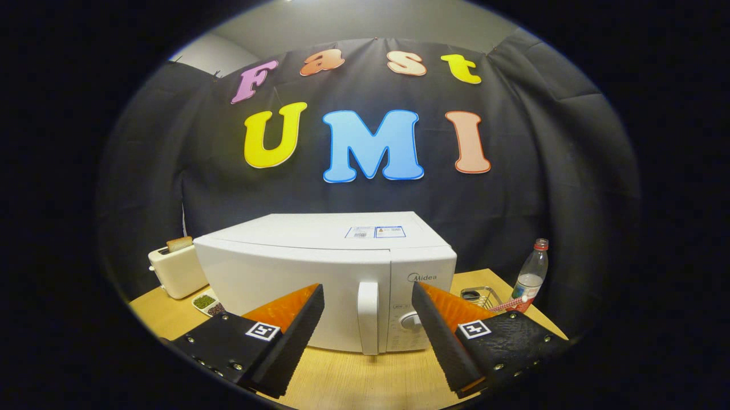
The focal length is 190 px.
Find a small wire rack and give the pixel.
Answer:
(482, 296)

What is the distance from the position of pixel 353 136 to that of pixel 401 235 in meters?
0.500

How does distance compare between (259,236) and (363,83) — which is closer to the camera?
(259,236)

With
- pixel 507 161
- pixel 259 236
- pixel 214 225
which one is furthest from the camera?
pixel 214 225

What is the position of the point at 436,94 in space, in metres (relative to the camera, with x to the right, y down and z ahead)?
(0.260, -0.534, 0.558)

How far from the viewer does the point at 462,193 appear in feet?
1.904

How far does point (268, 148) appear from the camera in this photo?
62.2 cm

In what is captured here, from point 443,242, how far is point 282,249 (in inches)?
7.26

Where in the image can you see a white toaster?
[177, 270]

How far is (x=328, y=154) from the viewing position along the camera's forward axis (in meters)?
0.609

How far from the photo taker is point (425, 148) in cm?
58.1

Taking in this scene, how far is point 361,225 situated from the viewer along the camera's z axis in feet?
0.982

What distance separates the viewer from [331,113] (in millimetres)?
590

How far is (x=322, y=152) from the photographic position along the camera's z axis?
0.610 meters

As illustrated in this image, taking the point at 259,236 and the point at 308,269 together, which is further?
the point at 259,236

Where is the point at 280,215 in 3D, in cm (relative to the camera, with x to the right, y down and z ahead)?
(-22.2, 0.9, 42.5)

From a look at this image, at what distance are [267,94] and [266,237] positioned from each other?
833 millimetres

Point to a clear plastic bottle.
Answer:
(530, 276)

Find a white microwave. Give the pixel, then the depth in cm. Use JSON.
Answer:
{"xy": [319, 267], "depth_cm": 17.6}

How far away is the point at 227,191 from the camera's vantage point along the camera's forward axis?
628mm

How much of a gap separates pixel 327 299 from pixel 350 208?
0.457 m

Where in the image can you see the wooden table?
[353, 381]
